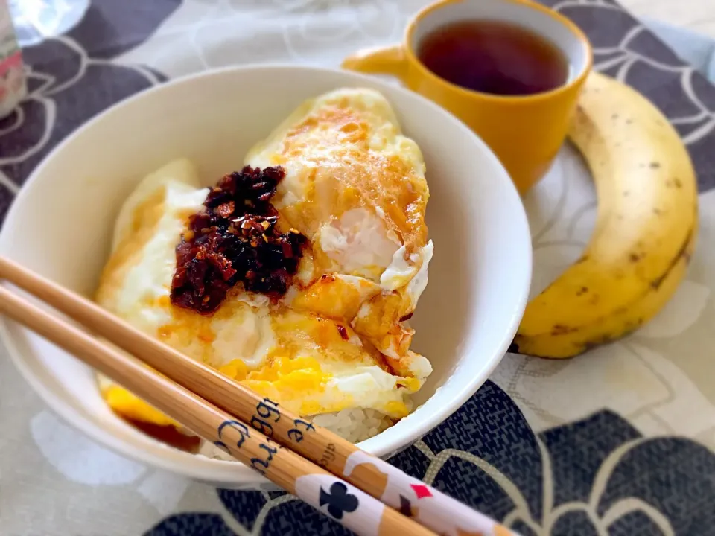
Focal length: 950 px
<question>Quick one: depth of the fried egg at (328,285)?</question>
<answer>About 33.4 cm</answer>
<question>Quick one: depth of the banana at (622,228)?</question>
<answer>About 38.5 cm</answer>
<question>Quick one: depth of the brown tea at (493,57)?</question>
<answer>About 41.8 cm</answer>
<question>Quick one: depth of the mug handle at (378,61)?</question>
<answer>About 40.3 cm</answer>
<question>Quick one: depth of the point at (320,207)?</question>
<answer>About 34.7 cm</answer>
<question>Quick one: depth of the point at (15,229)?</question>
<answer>About 33.9 cm</answer>
